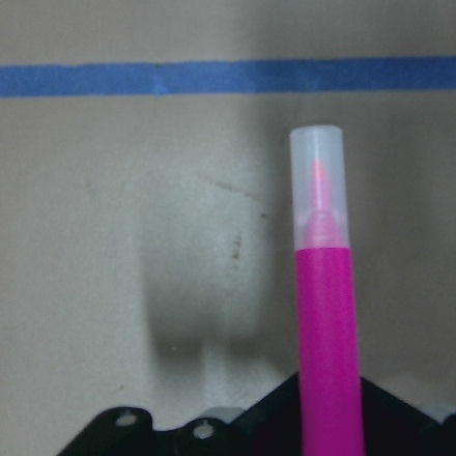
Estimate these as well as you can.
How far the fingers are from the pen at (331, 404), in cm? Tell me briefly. Approximately 5cm.
